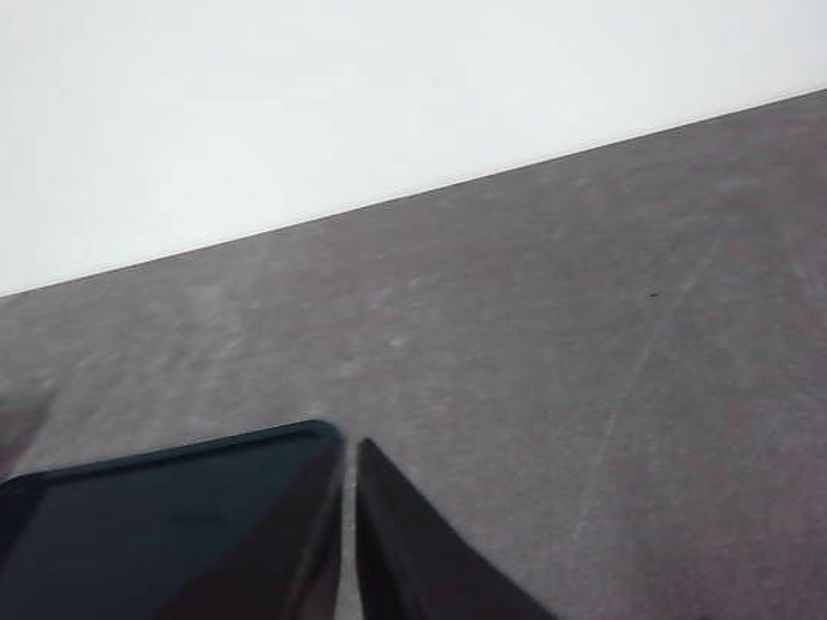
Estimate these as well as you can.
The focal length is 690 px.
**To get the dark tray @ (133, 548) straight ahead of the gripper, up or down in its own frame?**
down

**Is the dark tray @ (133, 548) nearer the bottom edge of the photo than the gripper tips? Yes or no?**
yes

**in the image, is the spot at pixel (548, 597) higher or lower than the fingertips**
lower

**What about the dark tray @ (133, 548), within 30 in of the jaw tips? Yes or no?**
yes

